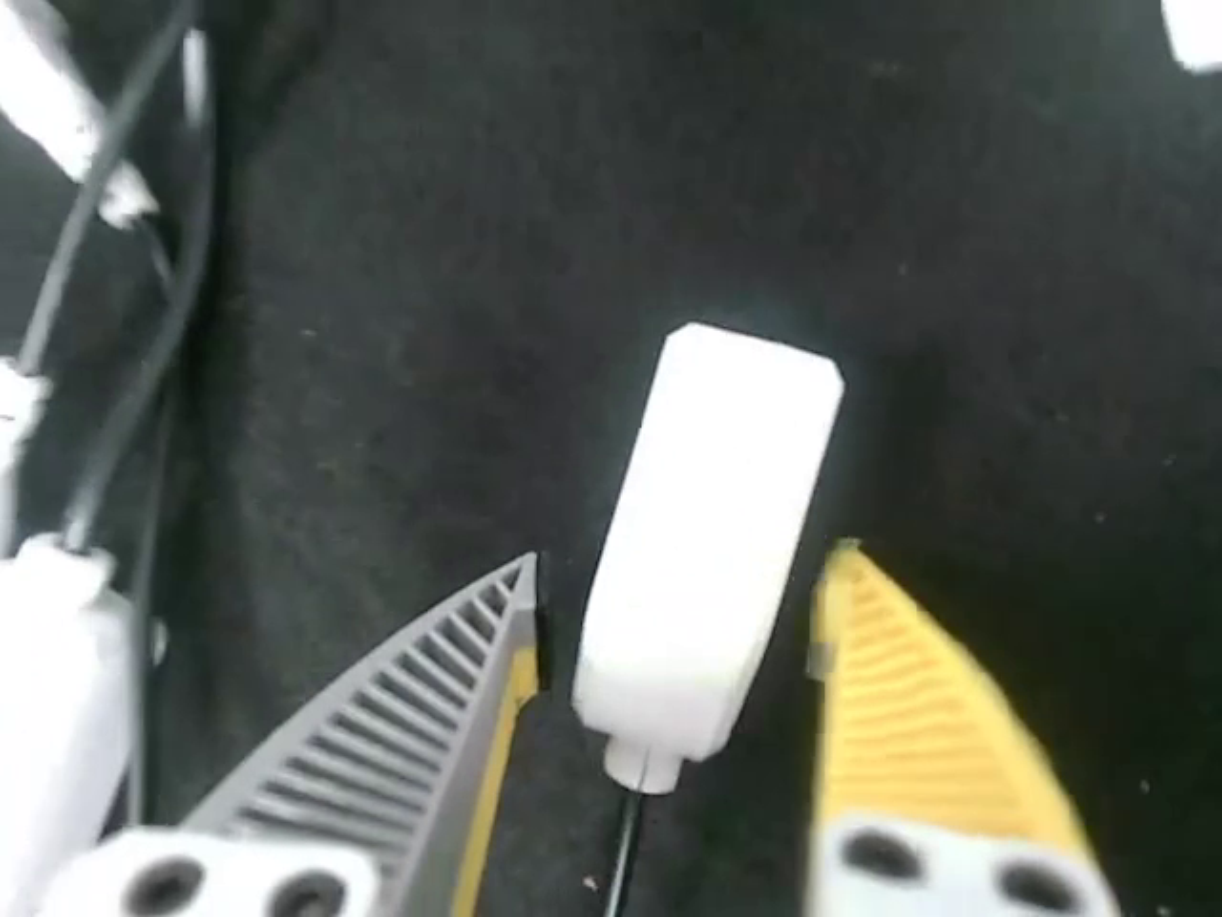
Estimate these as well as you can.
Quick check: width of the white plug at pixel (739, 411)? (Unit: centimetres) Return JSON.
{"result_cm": 2.1}

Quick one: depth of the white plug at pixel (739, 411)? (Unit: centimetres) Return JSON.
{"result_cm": 10.0}

